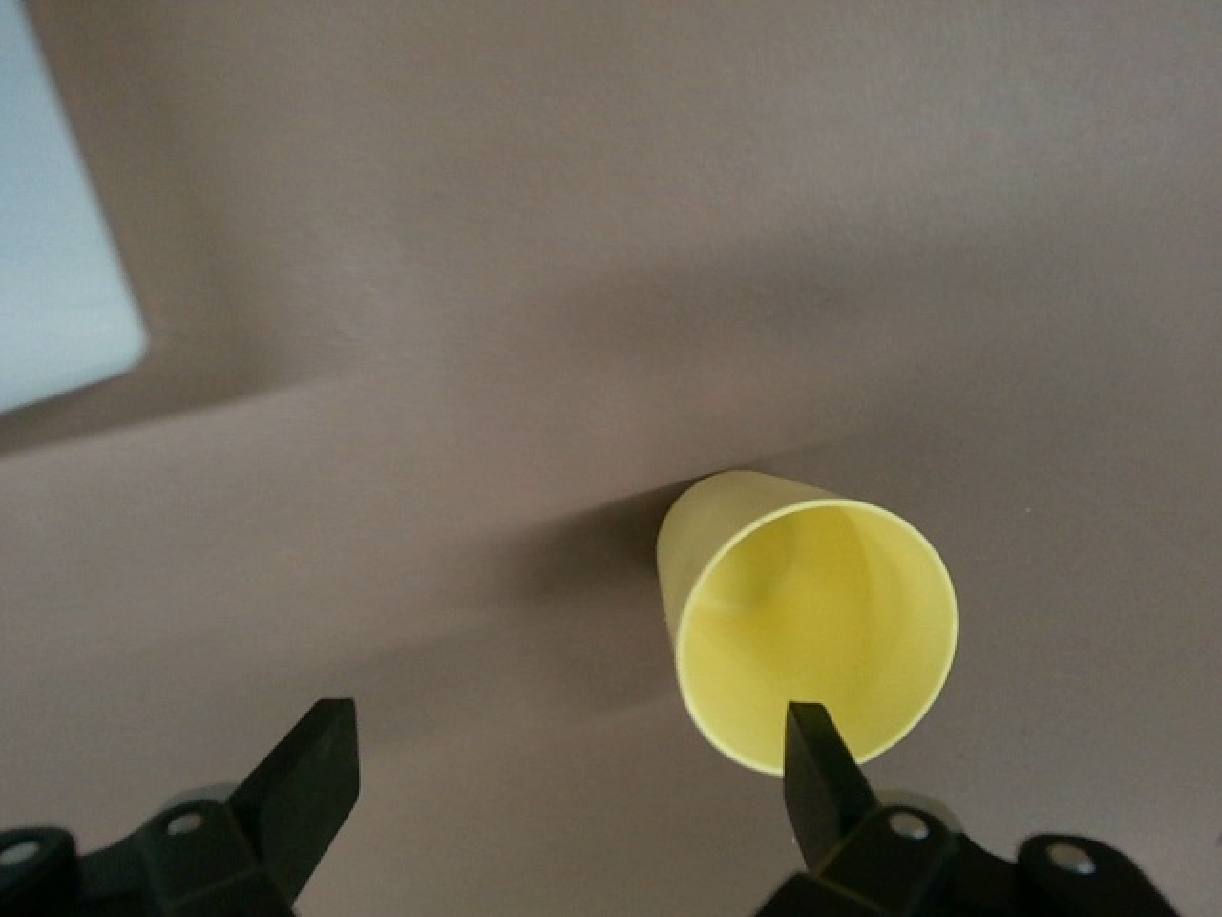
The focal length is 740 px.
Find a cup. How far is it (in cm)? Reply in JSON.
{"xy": [804, 593], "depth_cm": 25.7}
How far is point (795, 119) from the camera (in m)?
0.236
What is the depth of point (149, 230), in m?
0.219
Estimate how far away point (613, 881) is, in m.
0.288
